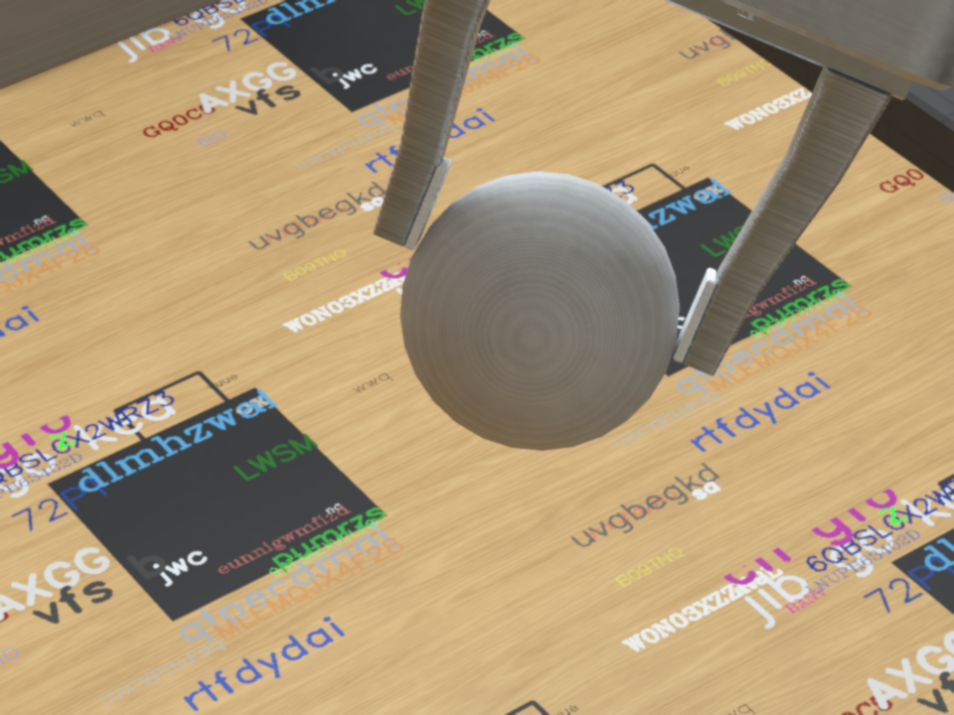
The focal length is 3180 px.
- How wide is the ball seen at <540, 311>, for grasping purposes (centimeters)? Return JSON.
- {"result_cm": 6.5}
